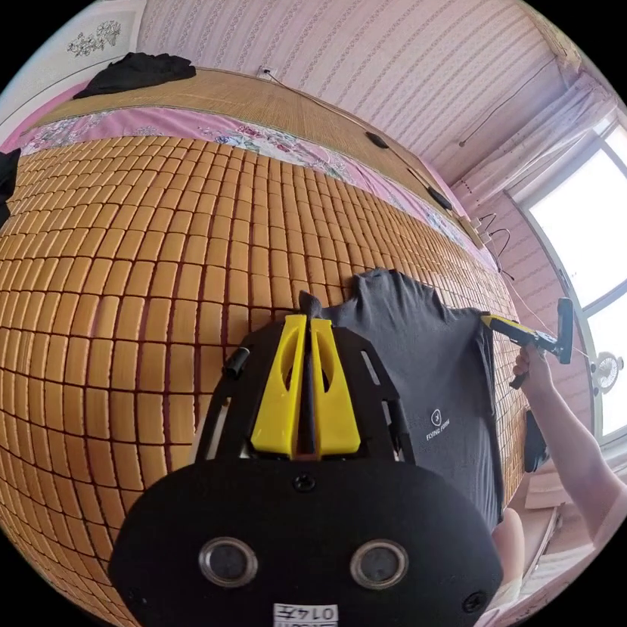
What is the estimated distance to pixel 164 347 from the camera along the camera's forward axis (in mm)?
168

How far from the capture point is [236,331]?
20.8 centimetres

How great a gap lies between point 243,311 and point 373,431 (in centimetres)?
18.7

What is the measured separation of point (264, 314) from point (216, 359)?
0.071 meters

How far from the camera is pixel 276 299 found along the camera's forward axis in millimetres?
245

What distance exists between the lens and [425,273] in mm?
447

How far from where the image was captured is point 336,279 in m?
0.301

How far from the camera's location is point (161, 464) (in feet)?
0.413

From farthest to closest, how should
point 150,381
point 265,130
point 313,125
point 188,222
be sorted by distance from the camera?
point 313,125 → point 265,130 → point 188,222 → point 150,381

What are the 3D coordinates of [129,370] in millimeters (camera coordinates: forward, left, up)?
(144, 164, -51)

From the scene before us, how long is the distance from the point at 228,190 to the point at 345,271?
0.221 m

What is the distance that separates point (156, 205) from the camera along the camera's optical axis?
21.5 centimetres

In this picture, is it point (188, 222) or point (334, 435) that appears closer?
point (334, 435)

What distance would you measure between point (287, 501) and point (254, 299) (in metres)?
0.210

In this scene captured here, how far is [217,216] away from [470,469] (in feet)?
1.992

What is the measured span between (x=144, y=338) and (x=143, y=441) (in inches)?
3.67

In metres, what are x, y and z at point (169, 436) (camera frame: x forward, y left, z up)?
(0.140, 0.123, -0.105)

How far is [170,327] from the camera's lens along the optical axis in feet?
0.583

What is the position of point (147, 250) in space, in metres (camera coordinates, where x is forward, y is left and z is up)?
(0.191, 0.187, 0.071)

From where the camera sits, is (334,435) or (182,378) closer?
(334,435)

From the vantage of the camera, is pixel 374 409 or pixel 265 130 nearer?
pixel 374 409

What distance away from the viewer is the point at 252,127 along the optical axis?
0.409 m

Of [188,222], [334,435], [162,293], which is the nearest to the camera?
[334,435]
